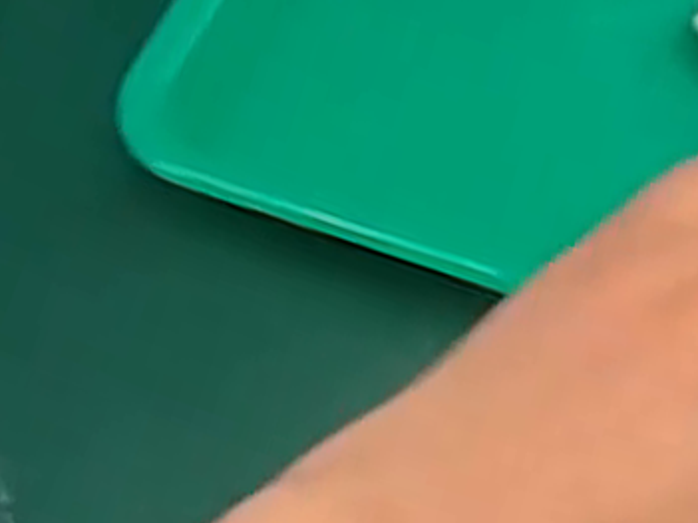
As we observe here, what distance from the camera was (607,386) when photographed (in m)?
0.285

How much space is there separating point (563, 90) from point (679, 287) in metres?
0.189

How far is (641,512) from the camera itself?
10.75 inches

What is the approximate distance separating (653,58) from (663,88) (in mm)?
10

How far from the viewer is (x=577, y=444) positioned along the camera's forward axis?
0.916ft

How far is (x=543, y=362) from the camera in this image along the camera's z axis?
293mm

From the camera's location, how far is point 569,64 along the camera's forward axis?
477 mm

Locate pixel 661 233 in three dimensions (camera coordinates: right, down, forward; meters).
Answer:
(0.062, -0.006, 0.305)

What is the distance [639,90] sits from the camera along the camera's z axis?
476mm

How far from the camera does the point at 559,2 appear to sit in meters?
0.478

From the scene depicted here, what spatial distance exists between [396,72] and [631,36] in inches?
2.99

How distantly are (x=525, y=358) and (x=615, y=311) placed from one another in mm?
20

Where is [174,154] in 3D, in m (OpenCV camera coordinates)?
(-0.048, -0.030, 0.441)

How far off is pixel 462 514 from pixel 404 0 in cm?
22.8

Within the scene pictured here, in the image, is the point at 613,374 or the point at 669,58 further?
the point at 669,58

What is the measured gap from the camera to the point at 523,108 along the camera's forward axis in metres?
0.472

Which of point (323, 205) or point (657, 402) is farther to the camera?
point (323, 205)

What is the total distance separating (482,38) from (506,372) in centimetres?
20.0

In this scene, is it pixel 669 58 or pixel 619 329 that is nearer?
pixel 619 329

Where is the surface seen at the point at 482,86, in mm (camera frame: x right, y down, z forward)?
(40, -53, 472)

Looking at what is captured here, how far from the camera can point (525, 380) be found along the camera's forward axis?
292 millimetres
